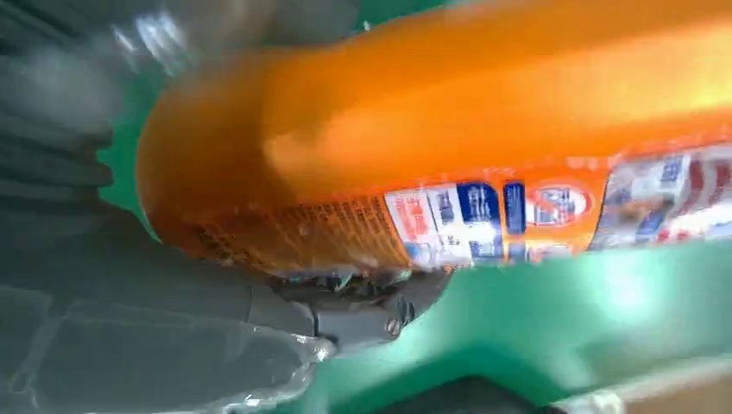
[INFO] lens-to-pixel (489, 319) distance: 0.373 meters
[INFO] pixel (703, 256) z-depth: 0.335 meters
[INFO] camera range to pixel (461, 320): 0.369 meters
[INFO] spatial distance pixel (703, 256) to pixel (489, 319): 0.198 meters
